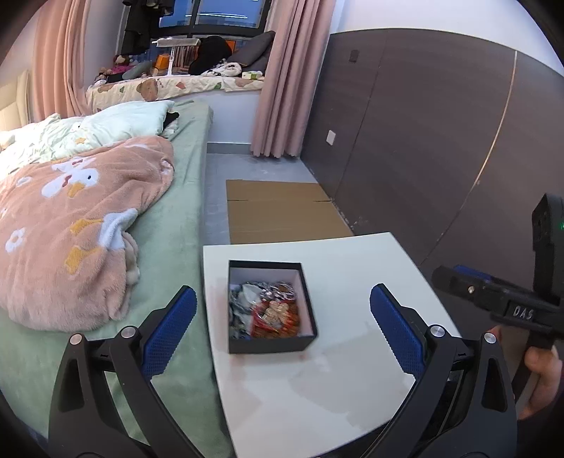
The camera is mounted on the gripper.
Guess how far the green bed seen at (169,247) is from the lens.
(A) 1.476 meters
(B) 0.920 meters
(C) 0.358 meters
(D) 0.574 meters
(C)
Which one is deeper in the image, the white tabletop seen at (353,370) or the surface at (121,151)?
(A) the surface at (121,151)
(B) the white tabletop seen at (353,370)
(A)
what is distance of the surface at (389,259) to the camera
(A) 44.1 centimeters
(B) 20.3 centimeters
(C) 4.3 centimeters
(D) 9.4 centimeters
(A)
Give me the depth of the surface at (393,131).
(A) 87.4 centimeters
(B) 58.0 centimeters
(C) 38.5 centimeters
(A)
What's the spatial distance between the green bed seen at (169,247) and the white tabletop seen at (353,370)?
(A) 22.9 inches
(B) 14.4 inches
(B)
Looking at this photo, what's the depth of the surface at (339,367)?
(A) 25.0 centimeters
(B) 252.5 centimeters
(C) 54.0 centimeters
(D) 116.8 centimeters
(A)
